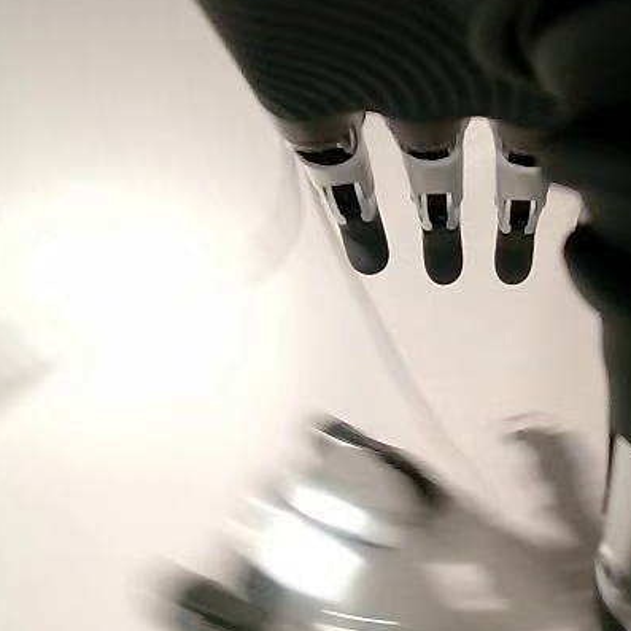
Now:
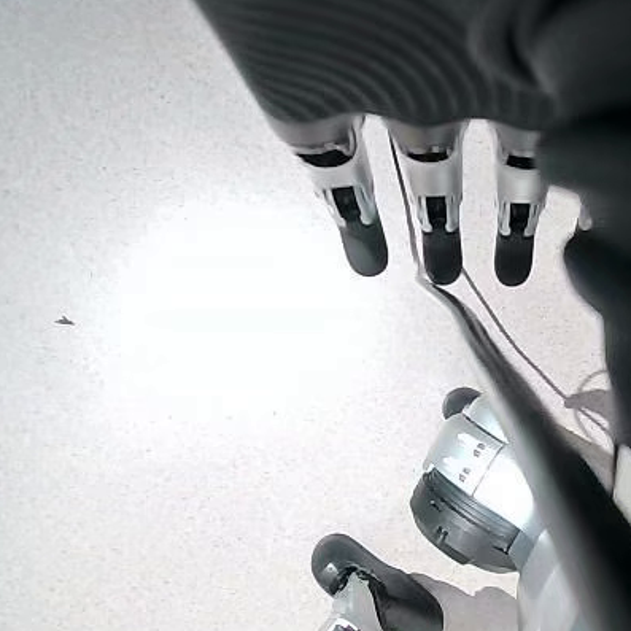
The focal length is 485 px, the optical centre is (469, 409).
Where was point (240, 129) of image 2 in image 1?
[113, 166]
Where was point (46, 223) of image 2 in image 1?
out of view
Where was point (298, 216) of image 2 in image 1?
[177, 253]
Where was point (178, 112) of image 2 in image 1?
[44, 147]
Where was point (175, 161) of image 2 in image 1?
[40, 196]
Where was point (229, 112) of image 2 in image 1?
[101, 148]
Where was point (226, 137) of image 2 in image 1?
[97, 173]
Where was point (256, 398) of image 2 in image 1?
[132, 439]
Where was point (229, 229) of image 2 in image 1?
[101, 266]
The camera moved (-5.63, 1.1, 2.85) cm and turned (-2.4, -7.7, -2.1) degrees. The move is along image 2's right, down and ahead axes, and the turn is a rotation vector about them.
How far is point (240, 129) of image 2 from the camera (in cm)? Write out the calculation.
Match in image 1: (113, 166)
Lens distortion: too large to triangulate
Estimated depth ≈ 64.8 cm
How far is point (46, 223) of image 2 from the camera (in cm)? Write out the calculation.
Match in image 1: out of view, so can't triangulate
Estimated depth ≈ 64.0 cm
